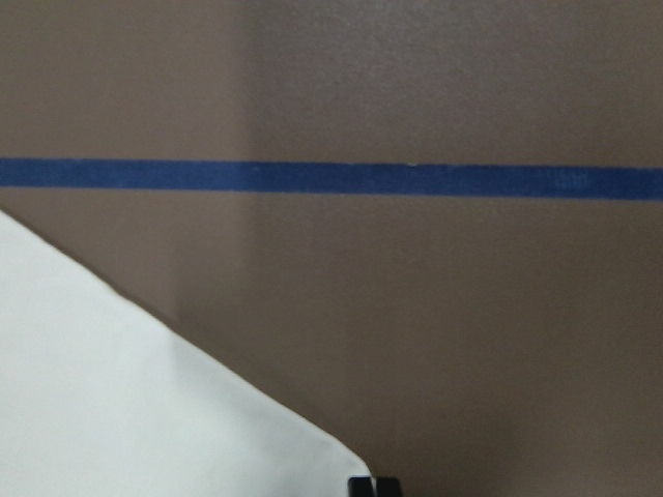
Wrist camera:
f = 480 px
In this image, the depth of the spot at pixel (155,449) is roughly 0.166 m.
In this image, the depth of the spot at pixel (465,413) is roughly 0.159 m.
In this image, the depth of the spot at pixel (525,98) is roughly 0.151 m.
